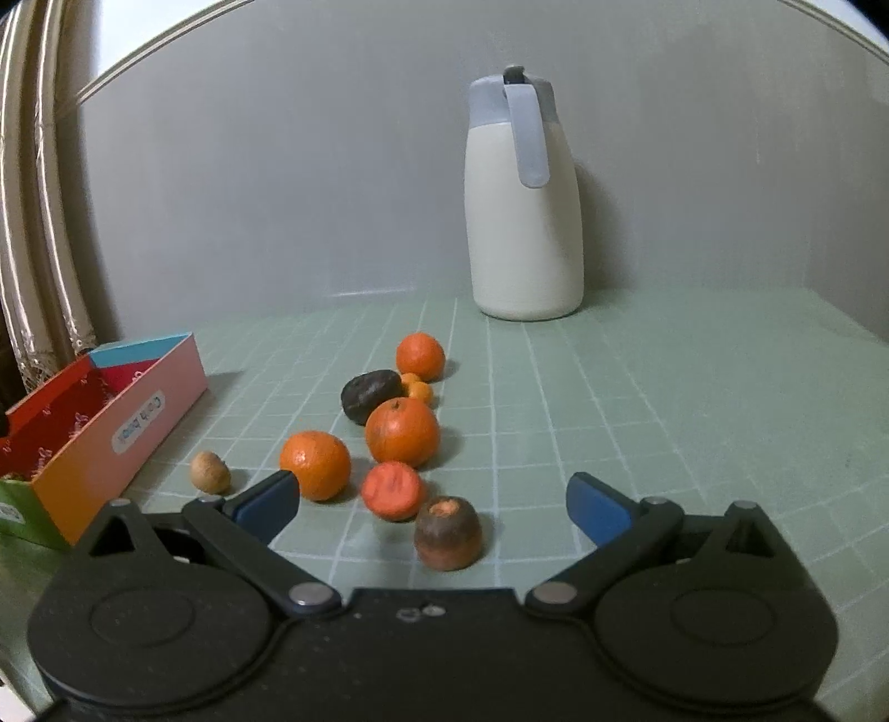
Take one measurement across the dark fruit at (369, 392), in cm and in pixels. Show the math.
Physical span ~ 4.5 cm
Endpoints: (344, 412), (396, 372)
Span in the image = sqrt((396 - 344)**2 + (412 - 372)**2) = 66 px
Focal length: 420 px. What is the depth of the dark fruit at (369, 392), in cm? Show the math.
Distance from the camera = focal length * physical span / span in the image = 420 * 4.5 / 66 = 28.6 cm
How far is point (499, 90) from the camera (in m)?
0.340
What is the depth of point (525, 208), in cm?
38.1
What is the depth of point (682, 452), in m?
0.215
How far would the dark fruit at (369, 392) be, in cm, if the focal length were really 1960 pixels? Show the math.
Distance from the camera = focal length * physical span / span in the image = 1960 * 4.5 / 66 = 133.6 cm
